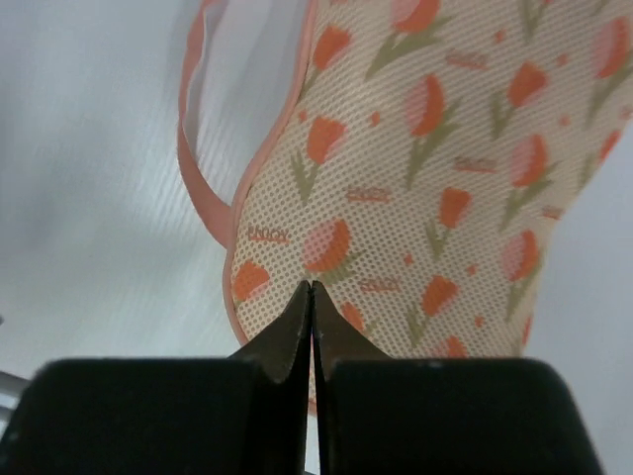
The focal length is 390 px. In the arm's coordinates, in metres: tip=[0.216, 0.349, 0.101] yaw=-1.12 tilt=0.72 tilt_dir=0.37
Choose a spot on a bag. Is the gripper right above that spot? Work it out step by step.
Bag: pixel (445, 198)
Going straight down, the gripper lands at: (304, 267)
Offset right in the image ~ 0.072 m
Offset up in the image ~ 0.033 m
Image right, in the arm's axes = (cos(yaw), sin(yaw)) = (cos(-1.12), sin(-1.12)) = (0.436, -0.900)
Image up, in the arm's axes = (-sin(yaw), cos(yaw)) = (0.900, 0.436)
Move = offset right * image right + offset up * image up = 0.072 * (0.436, -0.900) + 0.033 * (0.900, 0.436) = (0.061, -0.050) m
Target = tip + move = (0.216, 0.349) + (0.061, -0.050) = (0.277, 0.299) m
Length of the move = sqrt(0.061**2 + (-0.050)**2) = 0.079 m
Lined up (within 0.02 m)? 0.079 >= 0.02, so no
